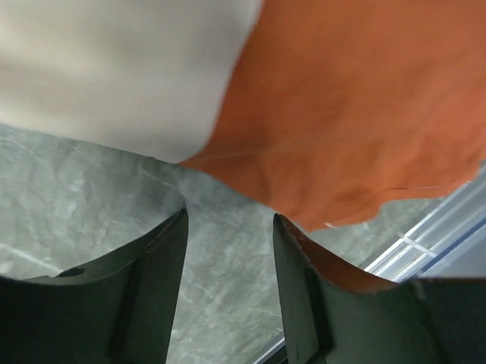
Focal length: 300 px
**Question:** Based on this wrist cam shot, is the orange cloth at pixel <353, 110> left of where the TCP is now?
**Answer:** no

